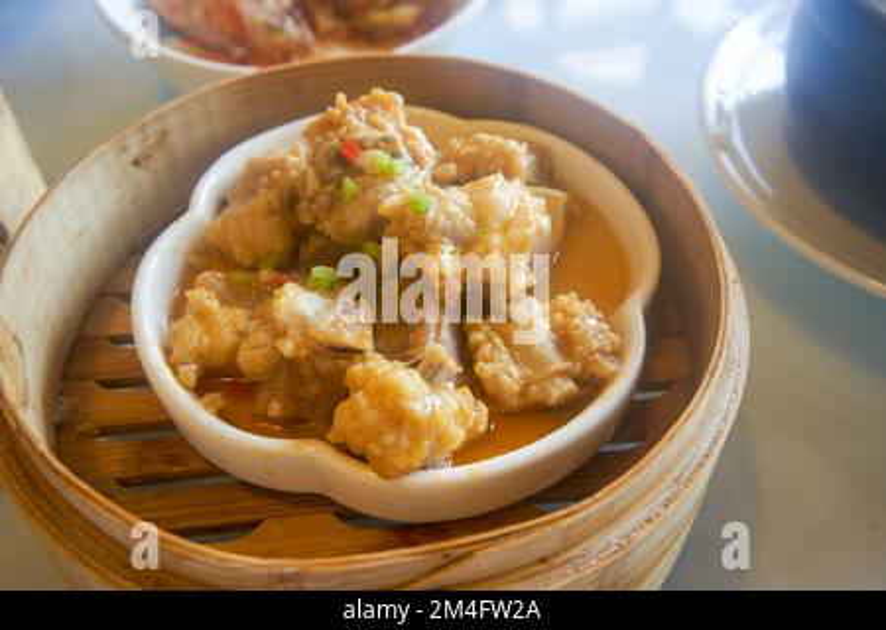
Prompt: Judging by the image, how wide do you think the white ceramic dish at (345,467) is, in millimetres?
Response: 118 mm

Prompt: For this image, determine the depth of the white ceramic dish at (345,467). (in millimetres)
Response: 320 mm

